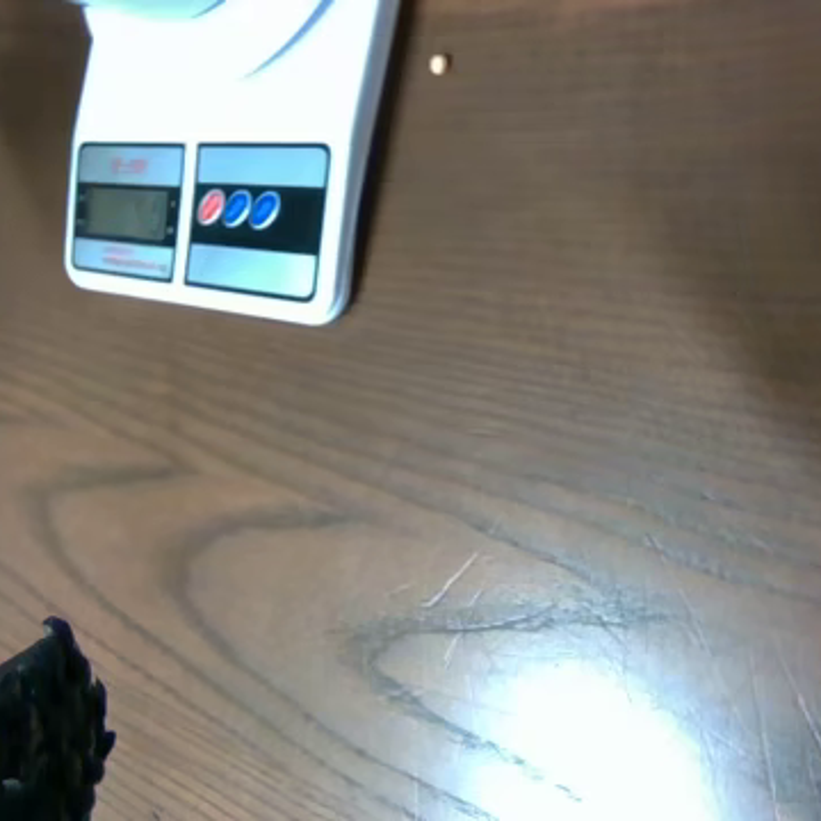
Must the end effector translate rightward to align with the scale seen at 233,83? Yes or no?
no
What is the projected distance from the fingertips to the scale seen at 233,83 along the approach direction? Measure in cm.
approximately 22.9 cm
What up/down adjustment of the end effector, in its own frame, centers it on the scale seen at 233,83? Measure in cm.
up 6.7 cm
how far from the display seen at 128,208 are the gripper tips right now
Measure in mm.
approximately 274 mm
